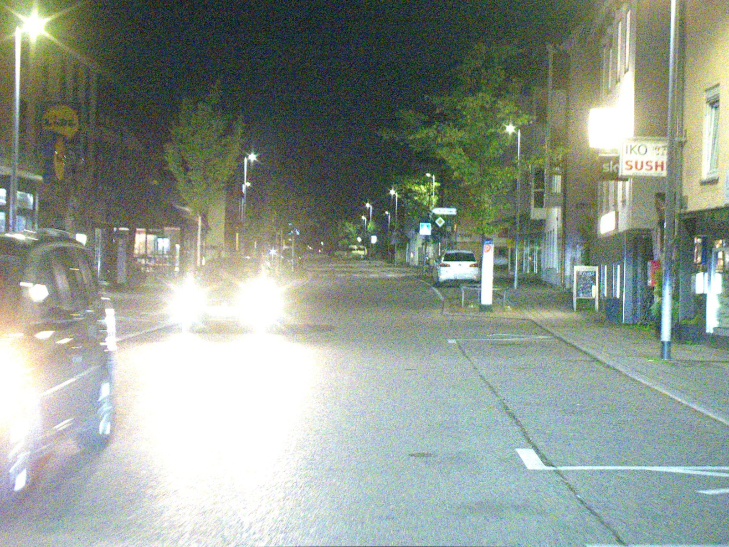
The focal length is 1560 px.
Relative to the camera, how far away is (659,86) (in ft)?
109

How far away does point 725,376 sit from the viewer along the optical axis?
19.2 metres

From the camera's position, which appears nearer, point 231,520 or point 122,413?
point 231,520

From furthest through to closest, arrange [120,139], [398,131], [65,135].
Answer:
1. [120,139]
2. [65,135]
3. [398,131]

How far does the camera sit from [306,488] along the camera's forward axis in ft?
33.7

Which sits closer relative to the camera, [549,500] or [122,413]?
[549,500]

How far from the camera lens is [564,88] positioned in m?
55.0

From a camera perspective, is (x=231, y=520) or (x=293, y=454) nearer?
(x=231, y=520)

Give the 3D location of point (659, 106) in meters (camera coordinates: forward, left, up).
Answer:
(33.35, -6.31, 3.54)

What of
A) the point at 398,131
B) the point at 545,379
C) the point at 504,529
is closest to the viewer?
the point at 504,529

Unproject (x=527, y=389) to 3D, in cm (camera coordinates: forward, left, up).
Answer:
(1769, -185, -131)

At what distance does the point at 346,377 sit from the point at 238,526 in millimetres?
10606

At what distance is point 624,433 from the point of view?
44.3 feet

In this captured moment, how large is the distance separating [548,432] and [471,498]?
3.72 meters

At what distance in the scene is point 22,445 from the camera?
30.5ft

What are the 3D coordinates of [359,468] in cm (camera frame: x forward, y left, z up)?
(1125, 4, -140)

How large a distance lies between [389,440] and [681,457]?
2.48m

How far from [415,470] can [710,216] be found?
633 inches

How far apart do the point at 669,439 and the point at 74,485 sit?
5.25 m

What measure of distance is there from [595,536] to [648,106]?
25.7 metres

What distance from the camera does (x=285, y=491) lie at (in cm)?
1017

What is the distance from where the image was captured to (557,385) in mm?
18367

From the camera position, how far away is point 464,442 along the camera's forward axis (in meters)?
12.8
